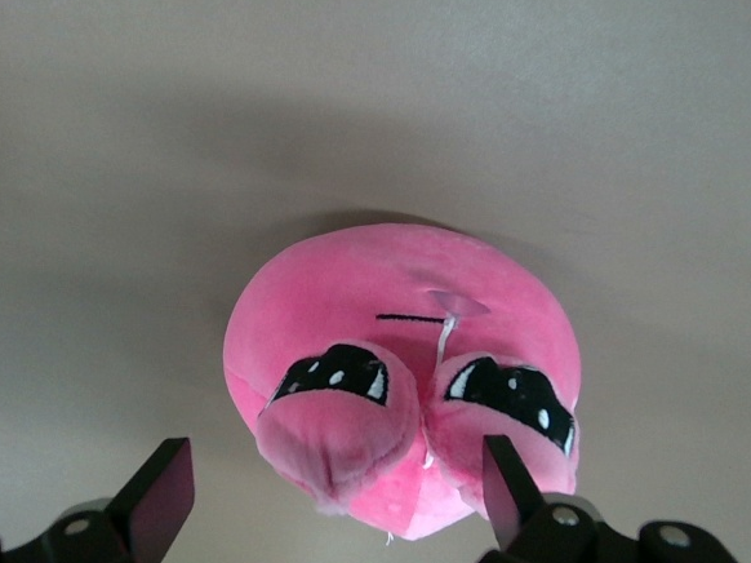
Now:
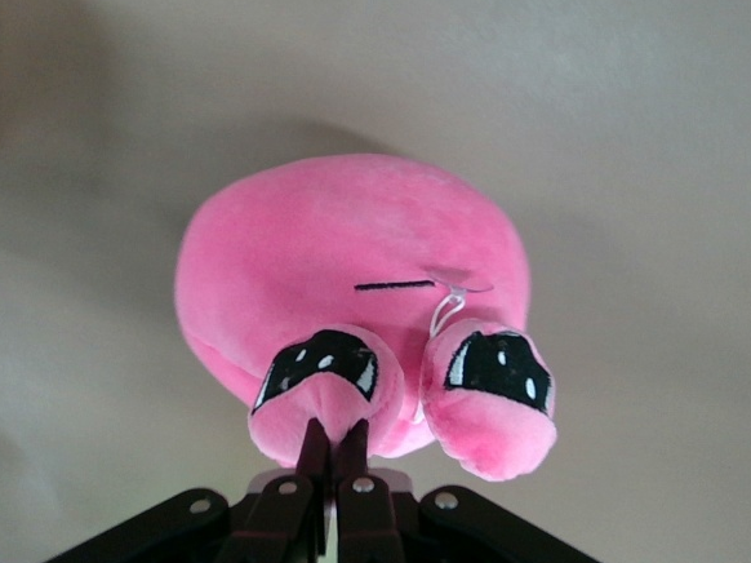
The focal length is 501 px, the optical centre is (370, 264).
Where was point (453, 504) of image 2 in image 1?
on the gripper
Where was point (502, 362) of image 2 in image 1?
moved
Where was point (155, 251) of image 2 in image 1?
[24, 327]
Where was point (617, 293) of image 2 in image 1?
[633, 309]
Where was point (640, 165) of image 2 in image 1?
[638, 130]
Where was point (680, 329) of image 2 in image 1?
[728, 347]
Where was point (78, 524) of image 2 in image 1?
out of view
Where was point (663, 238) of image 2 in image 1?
[686, 226]
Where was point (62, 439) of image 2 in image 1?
out of view
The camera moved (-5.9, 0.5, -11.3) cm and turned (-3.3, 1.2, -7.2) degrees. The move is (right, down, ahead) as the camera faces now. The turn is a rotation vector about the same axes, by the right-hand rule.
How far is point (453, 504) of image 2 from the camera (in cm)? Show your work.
In image 1: it moves with the camera, so can't triangulate
Depth by eye ≈ 10.6 cm
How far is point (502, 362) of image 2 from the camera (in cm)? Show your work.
In image 1: it moved, so can't triangulate
Depth by eye ≈ 18.6 cm
